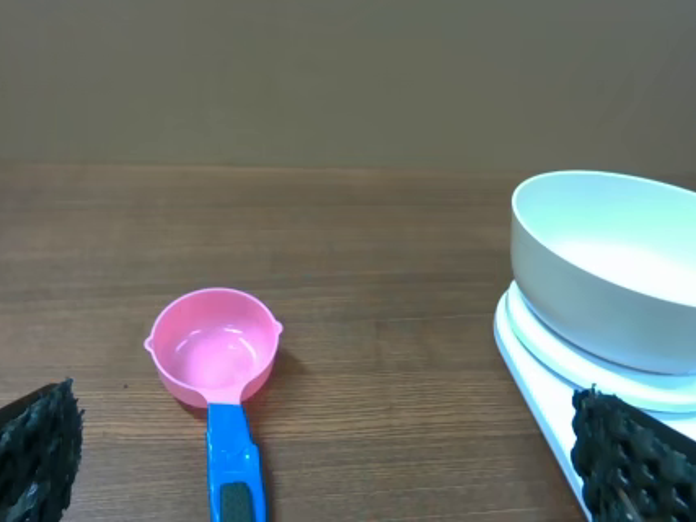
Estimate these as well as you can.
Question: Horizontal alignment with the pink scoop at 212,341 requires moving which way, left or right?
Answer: Left

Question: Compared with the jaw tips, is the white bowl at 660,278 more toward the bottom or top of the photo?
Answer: Top

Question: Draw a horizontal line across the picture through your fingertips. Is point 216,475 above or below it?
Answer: Below

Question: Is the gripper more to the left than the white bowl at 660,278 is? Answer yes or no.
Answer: Yes

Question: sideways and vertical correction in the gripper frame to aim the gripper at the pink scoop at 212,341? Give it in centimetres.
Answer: 8.1 centimetres left / 14.3 centimetres down

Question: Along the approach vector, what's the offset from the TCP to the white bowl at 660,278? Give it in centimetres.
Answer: 25.0 centimetres

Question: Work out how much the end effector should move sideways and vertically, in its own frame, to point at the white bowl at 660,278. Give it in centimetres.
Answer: 22.9 centimetres right / 12.2 centimetres down

